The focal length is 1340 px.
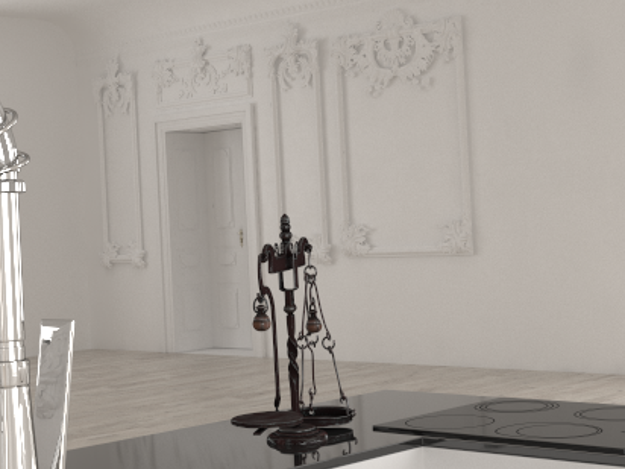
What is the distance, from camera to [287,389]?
1096cm

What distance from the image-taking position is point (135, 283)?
49.4 ft

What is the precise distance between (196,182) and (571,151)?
5106mm

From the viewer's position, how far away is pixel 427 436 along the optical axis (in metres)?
2.85

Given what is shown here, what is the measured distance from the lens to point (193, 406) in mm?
10189

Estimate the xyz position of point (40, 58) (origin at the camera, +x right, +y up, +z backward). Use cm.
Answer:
(-312, 201, -1522)

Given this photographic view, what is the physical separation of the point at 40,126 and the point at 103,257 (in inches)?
65.2

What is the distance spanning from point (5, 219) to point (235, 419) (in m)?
2.09

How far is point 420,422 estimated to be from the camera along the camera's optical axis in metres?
3.00

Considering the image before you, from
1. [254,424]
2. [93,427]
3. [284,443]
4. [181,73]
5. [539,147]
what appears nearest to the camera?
[254,424]

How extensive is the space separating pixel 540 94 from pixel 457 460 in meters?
8.87

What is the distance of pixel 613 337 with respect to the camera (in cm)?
1097

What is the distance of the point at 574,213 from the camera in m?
11.2

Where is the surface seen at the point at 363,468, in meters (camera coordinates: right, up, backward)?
(0.10, -0.47, -2.71)

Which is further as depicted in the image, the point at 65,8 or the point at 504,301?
the point at 65,8

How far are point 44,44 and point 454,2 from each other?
549cm

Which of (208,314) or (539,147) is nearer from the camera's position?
(539,147)

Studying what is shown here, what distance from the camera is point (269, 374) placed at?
12124 mm

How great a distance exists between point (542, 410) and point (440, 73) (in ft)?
30.0

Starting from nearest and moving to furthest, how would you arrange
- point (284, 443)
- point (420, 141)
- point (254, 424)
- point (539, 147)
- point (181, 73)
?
point (254, 424) → point (284, 443) → point (539, 147) → point (420, 141) → point (181, 73)

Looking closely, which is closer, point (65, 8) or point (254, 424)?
point (254, 424)

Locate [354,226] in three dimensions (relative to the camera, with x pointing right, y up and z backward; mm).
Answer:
(394, 74, -12767)

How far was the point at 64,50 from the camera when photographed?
1547cm
